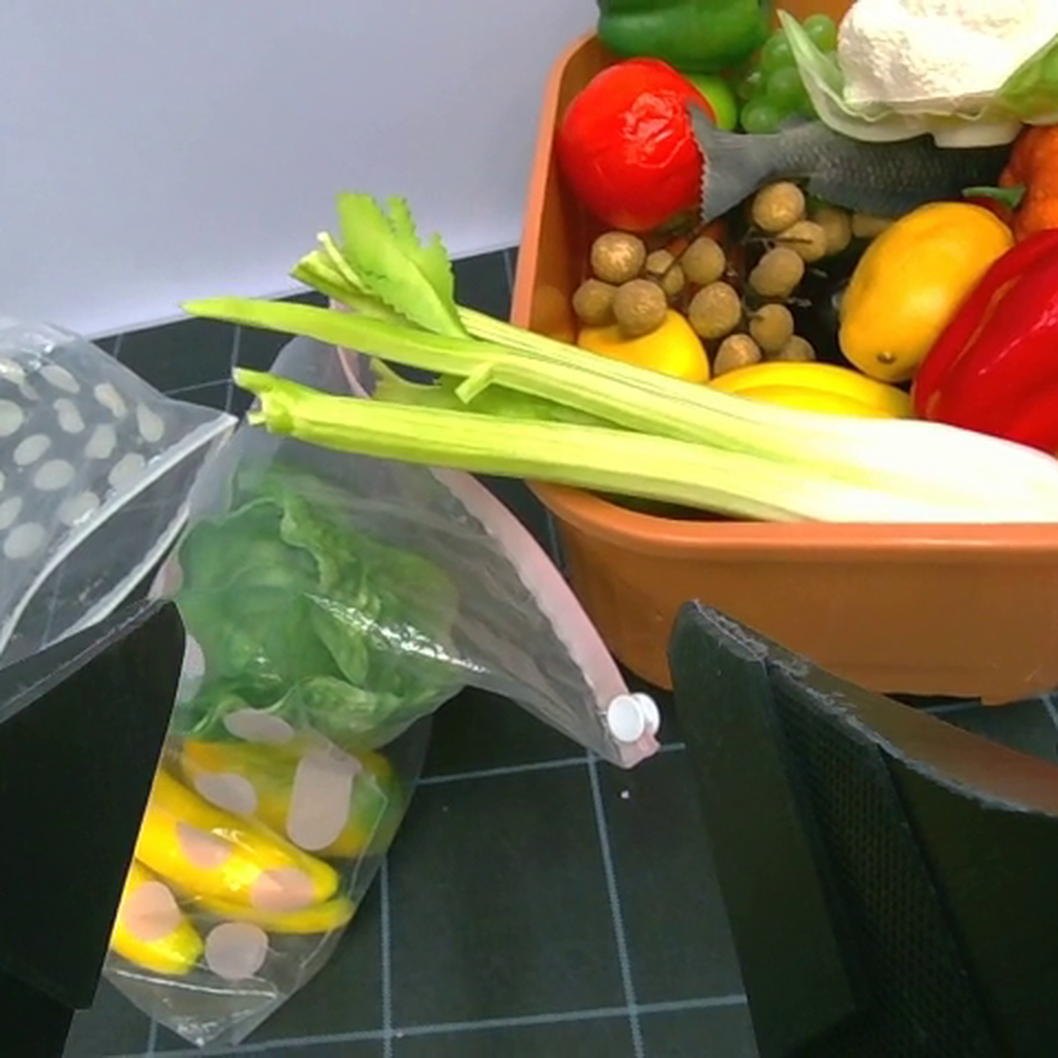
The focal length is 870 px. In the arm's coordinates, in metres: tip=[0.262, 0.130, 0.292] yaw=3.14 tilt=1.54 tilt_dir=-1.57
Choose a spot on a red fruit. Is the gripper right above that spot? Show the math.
Red fruit: at (627, 153)
Where the gripper would land: (590, 964)
Gap right in the image ≈ 0.068 m
Gap up in the image ≈ 0.315 m
Image right, in the arm's axes = (cos(yaw), sin(yaw)) = (cos(3.14), sin(3.14)) = (-1.000, 0.002)
Image up, in the arm's axes = (-sin(yaw), cos(yaw)) = (-0.002, -1.000)
Move = gap right × image right + gap up × image up = 0.068 × (-1.000, 0.002) + 0.315 × (-0.002, -1.000) = (-0.069, -0.315) m
Target = tip + move = (0.262, 0.130) + (-0.069, -0.315) = (0.193, -0.185) m
Distance to move = √((-0.069)² + (-0.315)²) = 0.322 m
Lined up (within 0.02 m)? 0.322 ≥ 0.02, so no
